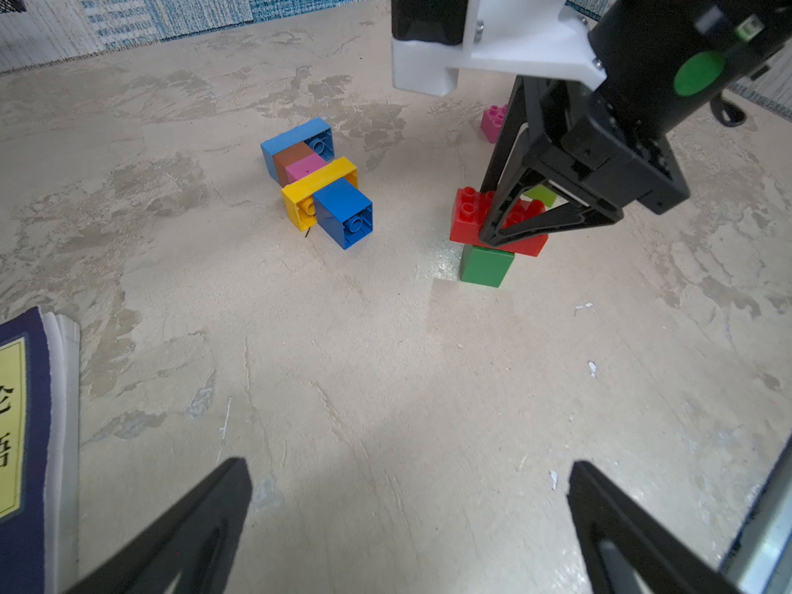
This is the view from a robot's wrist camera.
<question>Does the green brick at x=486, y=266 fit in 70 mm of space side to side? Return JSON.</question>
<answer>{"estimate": true}</answer>
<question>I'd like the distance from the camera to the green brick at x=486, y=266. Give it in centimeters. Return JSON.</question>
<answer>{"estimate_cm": 24.6}</answer>
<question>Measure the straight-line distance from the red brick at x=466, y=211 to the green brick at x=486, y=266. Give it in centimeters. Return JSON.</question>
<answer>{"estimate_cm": 4.3}</answer>
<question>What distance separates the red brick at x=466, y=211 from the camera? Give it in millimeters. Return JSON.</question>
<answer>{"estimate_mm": 226}</answer>
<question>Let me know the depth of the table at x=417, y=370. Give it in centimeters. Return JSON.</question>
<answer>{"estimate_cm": 22.2}</answer>
